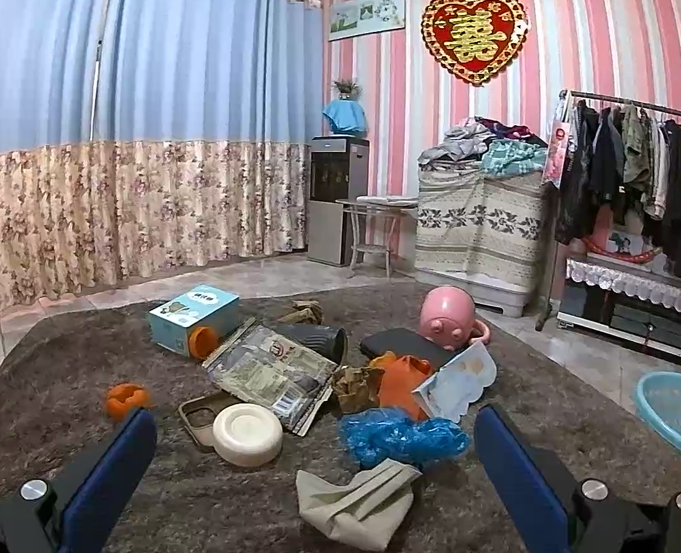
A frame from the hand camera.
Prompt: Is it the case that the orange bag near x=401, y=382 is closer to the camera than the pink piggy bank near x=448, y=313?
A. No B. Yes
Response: B

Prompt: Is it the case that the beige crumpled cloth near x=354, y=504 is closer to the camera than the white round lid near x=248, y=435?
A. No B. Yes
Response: B

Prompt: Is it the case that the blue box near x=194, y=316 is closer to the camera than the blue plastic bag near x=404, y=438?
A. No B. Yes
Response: A

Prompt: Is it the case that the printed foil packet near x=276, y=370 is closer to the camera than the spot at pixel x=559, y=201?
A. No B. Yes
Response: B

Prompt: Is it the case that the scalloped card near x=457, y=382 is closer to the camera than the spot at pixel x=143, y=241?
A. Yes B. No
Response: A

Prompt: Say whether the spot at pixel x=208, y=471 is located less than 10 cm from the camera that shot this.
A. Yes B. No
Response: B

